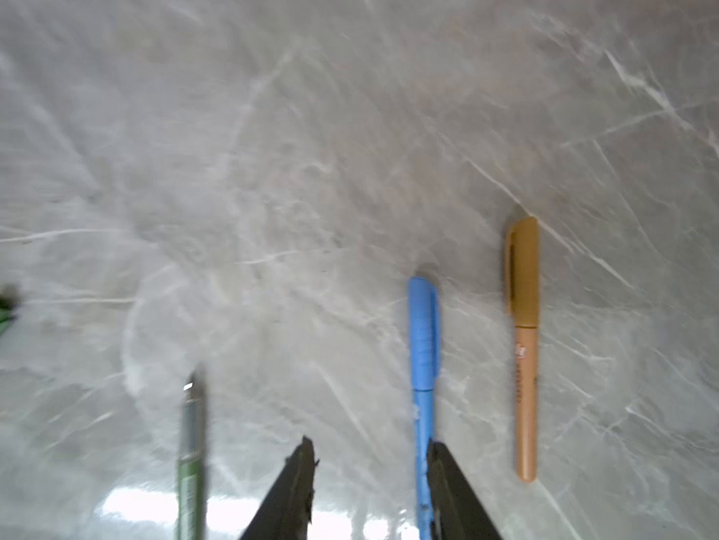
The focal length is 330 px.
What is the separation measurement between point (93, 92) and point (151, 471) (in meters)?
0.212

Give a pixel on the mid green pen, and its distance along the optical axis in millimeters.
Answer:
(191, 466), 180 millimeters

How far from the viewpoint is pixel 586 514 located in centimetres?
18.4

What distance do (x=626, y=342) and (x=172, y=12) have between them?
33.0 cm

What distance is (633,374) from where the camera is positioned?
0.188m

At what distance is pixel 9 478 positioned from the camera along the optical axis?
18.9 centimetres

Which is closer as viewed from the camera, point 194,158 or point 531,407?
point 531,407

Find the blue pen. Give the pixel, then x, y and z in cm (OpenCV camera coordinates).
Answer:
(424, 369), at (3.5, 5.1, 17.8)

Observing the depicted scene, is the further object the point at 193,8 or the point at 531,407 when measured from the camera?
the point at 193,8

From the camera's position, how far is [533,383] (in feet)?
0.586

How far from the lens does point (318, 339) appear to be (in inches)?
7.55

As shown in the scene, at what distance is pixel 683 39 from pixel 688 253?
4.93 inches

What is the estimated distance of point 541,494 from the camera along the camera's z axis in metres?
0.184

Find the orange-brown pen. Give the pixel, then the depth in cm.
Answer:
[524,350], 18.0 cm

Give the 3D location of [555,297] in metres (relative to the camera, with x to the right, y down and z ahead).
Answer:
(0.116, 0.015, 0.192)

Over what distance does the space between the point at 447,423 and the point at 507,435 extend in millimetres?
35

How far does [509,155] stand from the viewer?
0.198m

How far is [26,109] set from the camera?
0.203m

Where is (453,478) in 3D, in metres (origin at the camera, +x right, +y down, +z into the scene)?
(0.022, 0.047, 0.078)
